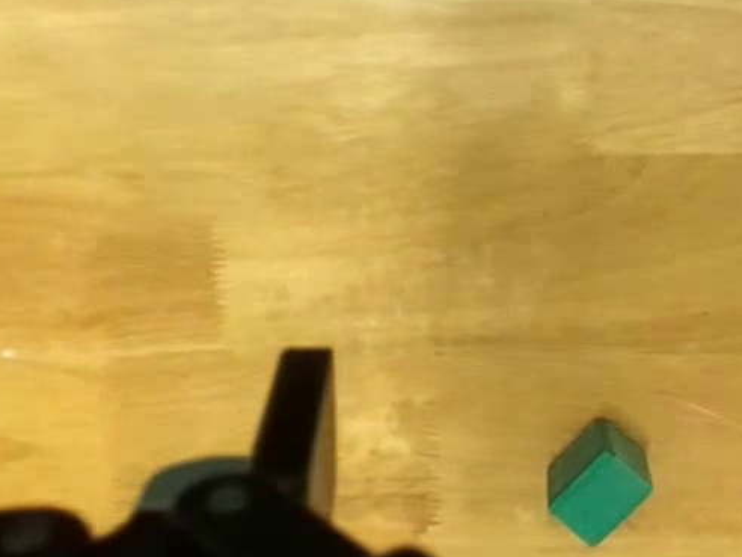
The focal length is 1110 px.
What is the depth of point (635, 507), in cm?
44.1
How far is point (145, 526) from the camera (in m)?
0.118
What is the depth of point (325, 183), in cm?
42.1
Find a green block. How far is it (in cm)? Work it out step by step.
Pixel: (599, 485)
Edges: (563, 449), (630, 515)
Apparent size = √((630 - 563)² + (515 - 449)²) = 94 px
Real size ≈ 3.6 cm
Depth = focal length · real size / apparent size = 1110 · 3.6 / 94 = 42.5 cm
